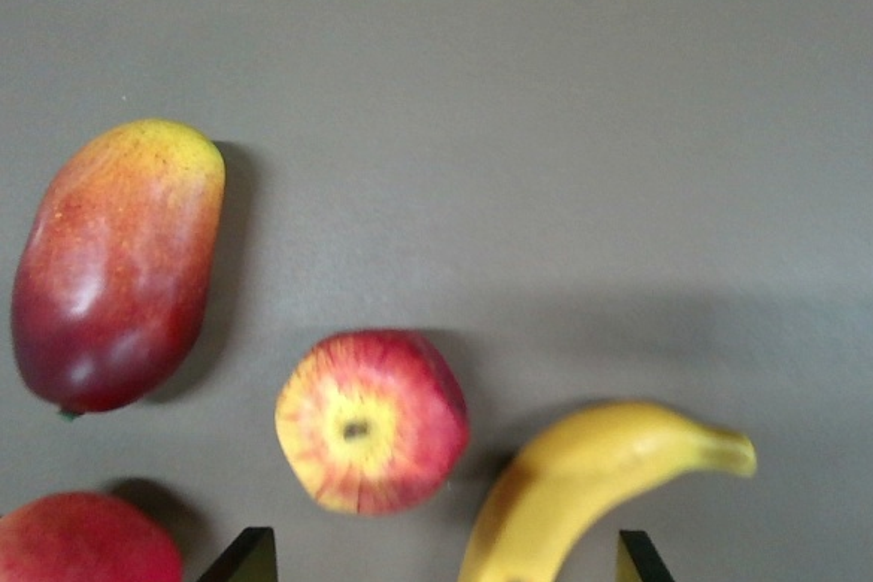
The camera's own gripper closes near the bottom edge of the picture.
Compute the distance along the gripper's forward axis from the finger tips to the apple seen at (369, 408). roughly 3.9 cm
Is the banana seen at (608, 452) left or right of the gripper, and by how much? right by 5.9 cm
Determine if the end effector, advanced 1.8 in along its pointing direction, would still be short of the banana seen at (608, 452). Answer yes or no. yes
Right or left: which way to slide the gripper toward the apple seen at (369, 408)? left
